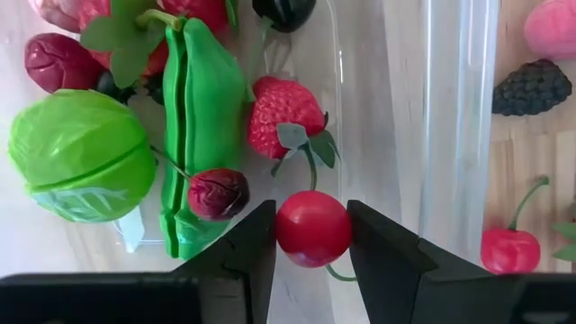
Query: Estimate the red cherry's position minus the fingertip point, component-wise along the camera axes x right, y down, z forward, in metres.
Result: (-0.003, 0.000, -0.021)
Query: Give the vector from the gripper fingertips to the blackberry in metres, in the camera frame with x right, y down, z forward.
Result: (0.093, -0.052, 0.014)
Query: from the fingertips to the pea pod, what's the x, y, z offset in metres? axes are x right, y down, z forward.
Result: (-0.042, -0.036, -0.006)
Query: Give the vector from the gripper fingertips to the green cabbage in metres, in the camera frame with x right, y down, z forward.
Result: (-0.081, -0.023, -0.012)
